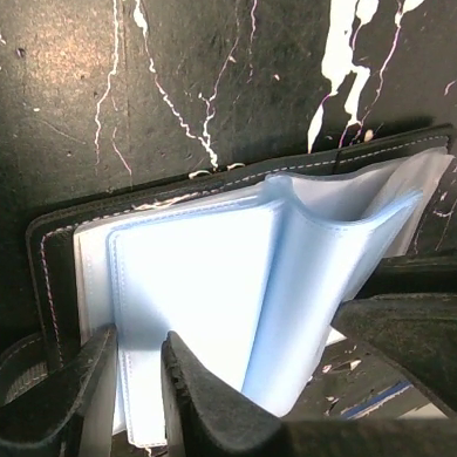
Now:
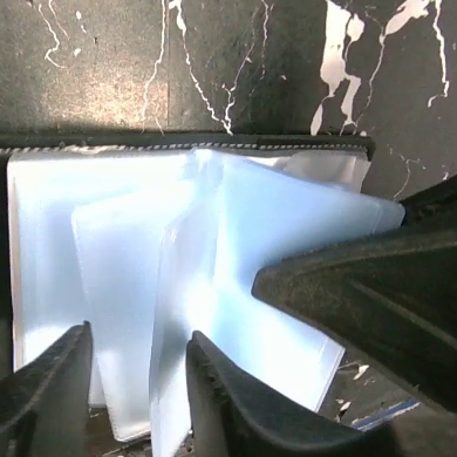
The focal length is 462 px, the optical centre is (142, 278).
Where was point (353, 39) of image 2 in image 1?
[363, 21]
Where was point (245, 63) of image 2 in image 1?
[227, 64]
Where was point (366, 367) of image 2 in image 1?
[357, 363]
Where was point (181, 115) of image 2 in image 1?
[146, 137]
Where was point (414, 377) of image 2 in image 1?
moved
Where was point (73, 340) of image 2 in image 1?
on the gripper
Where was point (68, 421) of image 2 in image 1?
on the gripper
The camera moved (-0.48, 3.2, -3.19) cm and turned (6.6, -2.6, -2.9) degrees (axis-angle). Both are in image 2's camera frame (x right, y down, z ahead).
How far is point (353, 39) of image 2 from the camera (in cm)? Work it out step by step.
Same point in image 1: (363, 21)
Lens distortion: small
Corrected for the turn = (363, 21) rotated by (-6.6, 2.6, 2.9) degrees = (388, 93)
Shift in y = 93 − 39 = 54 px
Pixels from centre = 93 − 278 = -185 px
Depth = (focal length × move down − pixels from centre × move ahead) ÷ shift = (462 × 3.2 − (-185) × (-3.19)) ÷ 54 = (1478.4 − 590.15) ÷ 54 = 888.25 ÷ 54 = 16.4 cm
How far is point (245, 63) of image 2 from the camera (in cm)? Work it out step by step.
Same point in image 1: (227, 64)
Lens distortion: small
Corrected for the turn = (227, 64) rotated by (-6.6, 2.6, 2.9) degrees = (254, 129)
Shift in y = 129 − 63 = 66 px
Pixels from centre = 129 − 278 = -149 px
Depth = (focal length × move down − pixels from centre × move ahead) ÷ shift = (462 × 3.2 − (-149) × (-3.19)) ÷ 66 = (1478.4 − 475.31) ÷ 66 = 1003.09 ÷ 66 = 15.2 cm
